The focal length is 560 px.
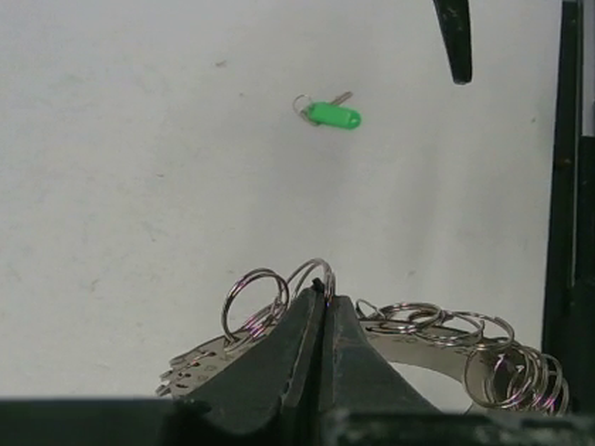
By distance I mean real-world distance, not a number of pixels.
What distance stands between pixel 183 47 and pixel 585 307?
1.451 ft

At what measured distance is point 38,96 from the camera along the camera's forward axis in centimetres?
54.6

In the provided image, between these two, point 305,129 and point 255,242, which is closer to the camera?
point 255,242

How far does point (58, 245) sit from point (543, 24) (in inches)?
19.65

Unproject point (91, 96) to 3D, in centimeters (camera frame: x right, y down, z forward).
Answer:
(-19.1, -11.7, 54.0)

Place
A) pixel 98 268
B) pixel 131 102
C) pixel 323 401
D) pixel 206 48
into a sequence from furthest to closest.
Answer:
pixel 206 48, pixel 131 102, pixel 98 268, pixel 323 401

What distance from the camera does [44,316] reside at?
0.404 meters

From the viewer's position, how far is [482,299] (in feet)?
1.242

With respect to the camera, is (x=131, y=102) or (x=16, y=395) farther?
(x=131, y=102)

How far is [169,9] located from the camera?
615 mm

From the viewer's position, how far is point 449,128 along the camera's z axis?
0.478 metres

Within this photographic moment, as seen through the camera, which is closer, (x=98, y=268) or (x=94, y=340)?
(x=94, y=340)

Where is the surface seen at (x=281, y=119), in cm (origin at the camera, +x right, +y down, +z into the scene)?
(-1.3, -9.1, 50.0)

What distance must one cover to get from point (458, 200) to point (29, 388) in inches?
13.04

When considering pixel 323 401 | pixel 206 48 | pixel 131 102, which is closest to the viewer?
pixel 323 401

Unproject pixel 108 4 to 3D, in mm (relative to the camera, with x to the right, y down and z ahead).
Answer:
(-204, -236, 628)

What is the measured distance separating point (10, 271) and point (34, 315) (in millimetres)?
47

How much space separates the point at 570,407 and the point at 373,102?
30.2 cm

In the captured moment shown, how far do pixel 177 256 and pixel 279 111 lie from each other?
169 mm

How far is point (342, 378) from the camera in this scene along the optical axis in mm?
86

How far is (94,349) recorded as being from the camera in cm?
38.5

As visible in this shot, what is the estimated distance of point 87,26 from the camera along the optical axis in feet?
1.994

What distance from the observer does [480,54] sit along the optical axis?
53.3cm
